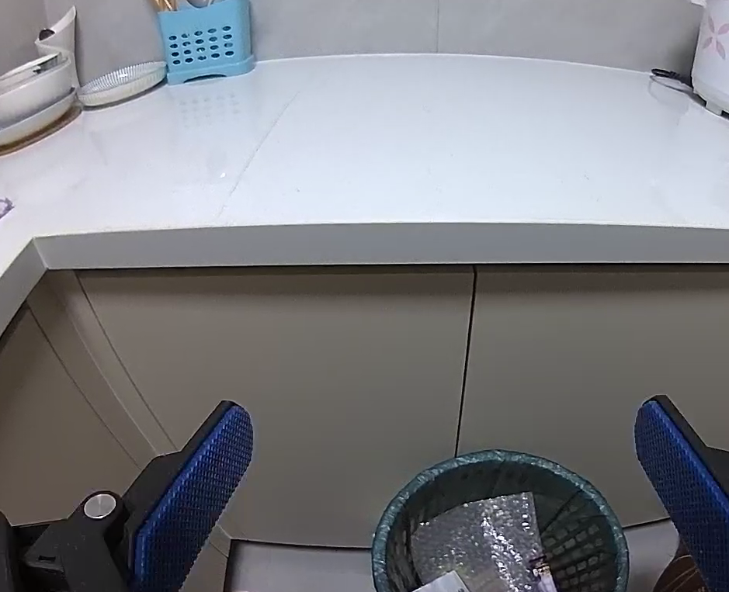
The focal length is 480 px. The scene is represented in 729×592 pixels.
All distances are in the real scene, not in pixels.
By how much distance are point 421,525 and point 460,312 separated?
0.308 metres

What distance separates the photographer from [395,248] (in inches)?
13.95

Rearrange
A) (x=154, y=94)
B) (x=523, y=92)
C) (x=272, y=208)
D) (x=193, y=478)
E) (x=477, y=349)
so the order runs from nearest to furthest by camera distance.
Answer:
(x=193, y=478) < (x=272, y=208) < (x=477, y=349) < (x=523, y=92) < (x=154, y=94)

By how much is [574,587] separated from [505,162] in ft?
1.730

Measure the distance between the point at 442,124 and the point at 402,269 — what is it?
194mm

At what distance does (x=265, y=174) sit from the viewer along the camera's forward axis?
41.4cm

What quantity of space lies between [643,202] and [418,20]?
548mm

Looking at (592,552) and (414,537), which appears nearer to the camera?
(592,552)

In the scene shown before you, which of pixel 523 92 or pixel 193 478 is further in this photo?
pixel 523 92

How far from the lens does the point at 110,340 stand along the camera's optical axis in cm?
47.6

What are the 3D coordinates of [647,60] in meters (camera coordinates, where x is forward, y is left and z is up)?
(0.686, -0.504, 0.437)

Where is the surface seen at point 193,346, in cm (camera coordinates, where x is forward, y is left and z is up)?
(46.6, 17.6, -5.2)

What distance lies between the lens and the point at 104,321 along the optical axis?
456 millimetres

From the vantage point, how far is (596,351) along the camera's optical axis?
0.438m

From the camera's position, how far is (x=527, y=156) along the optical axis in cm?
41.3

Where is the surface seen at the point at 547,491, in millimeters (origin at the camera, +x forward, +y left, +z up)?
(529, -220, -248)

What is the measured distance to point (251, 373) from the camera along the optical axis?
48.7 cm

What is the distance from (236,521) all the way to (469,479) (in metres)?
0.470

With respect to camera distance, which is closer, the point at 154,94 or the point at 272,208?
the point at 272,208

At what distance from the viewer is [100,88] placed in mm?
721

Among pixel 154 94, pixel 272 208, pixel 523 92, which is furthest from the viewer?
pixel 154 94

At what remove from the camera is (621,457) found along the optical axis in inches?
22.74

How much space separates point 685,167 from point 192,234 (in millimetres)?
472
